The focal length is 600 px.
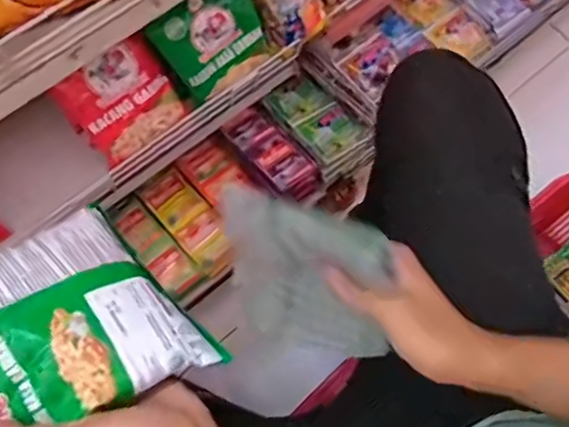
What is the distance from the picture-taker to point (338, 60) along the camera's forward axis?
98.0 cm

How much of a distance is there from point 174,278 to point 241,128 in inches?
10.04

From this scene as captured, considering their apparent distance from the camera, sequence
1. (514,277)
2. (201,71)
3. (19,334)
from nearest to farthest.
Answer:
1. (19,334)
2. (514,277)
3. (201,71)

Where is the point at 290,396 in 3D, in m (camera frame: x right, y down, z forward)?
(0.004, 0.137, 0.452)

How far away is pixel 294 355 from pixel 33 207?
0.455 meters

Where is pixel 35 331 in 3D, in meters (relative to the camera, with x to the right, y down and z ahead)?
(-0.144, 0.068, 0.351)

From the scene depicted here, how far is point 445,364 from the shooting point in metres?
0.370

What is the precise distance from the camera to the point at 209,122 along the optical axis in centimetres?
75.0

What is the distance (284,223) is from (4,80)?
277 mm

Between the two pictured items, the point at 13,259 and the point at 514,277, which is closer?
the point at 13,259

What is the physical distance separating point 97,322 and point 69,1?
0.889 feet

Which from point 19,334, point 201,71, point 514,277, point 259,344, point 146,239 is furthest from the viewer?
point 146,239

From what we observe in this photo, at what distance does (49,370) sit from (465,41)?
0.890 metres

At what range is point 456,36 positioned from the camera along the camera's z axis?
3.337ft

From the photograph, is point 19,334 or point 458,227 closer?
point 19,334

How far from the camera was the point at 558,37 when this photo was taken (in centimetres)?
124.2

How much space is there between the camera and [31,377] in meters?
0.345

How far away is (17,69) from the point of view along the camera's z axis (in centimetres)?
48.8

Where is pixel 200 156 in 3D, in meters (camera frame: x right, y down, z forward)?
(-0.134, -0.091, 0.965)

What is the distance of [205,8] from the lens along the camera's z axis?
0.667 metres

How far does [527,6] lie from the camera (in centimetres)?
108.7

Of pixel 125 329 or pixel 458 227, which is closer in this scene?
pixel 125 329

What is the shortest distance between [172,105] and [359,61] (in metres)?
0.343
